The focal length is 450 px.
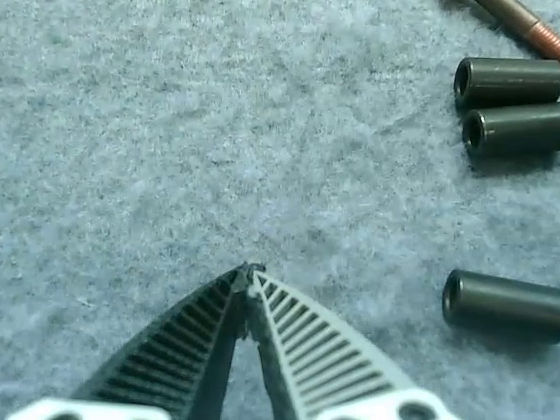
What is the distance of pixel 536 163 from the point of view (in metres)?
0.170

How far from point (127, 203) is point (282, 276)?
2.60 inches

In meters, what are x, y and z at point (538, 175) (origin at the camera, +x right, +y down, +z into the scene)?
(0.096, -0.013, 0.169)

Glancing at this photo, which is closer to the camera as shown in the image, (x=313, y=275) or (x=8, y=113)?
(x=313, y=275)

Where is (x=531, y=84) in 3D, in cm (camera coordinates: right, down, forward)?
(9.2, -4.6, 16.6)

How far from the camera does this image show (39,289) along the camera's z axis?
16.4 cm

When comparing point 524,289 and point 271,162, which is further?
point 271,162

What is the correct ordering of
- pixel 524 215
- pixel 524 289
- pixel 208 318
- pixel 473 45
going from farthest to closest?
pixel 473 45, pixel 524 215, pixel 524 289, pixel 208 318

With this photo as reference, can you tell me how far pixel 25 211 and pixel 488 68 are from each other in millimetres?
183

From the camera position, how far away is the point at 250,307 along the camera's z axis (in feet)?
0.369

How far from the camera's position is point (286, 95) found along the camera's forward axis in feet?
0.604

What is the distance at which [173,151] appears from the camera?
0.586 ft

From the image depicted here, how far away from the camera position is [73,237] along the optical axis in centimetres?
16.9

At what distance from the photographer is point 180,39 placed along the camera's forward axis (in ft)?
0.639

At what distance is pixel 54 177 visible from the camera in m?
0.178

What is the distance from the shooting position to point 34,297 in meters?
0.163

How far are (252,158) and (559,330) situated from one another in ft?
0.387

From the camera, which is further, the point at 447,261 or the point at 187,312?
the point at 447,261

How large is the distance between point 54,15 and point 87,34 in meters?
0.020

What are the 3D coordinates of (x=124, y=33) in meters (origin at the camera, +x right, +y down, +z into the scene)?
(-0.068, -0.078, 0.197)

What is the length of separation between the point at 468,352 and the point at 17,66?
0.212 meters

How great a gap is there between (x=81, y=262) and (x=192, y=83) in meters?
0.084

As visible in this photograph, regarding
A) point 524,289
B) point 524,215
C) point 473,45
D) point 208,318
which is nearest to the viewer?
point 208,318
